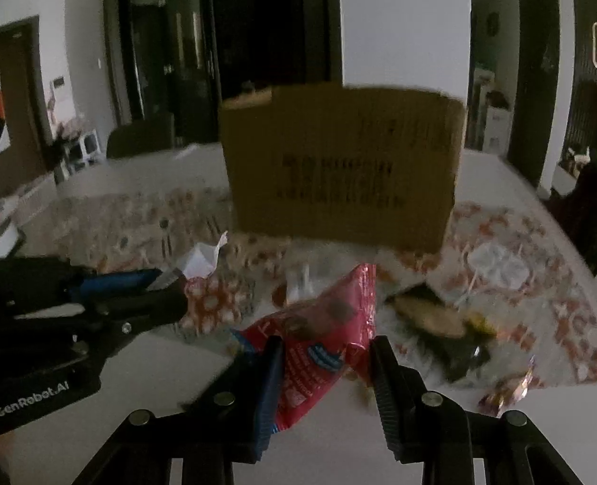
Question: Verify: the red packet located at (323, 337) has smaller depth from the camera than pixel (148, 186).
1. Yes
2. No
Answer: 1

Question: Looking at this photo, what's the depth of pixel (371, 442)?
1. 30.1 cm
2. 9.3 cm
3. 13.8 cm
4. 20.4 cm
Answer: 3

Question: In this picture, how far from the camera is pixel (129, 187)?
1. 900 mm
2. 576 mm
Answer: 2

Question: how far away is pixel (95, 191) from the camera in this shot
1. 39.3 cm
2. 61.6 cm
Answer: 2

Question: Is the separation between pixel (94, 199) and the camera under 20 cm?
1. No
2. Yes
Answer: 1

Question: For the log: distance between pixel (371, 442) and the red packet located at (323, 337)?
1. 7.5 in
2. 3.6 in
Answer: 2

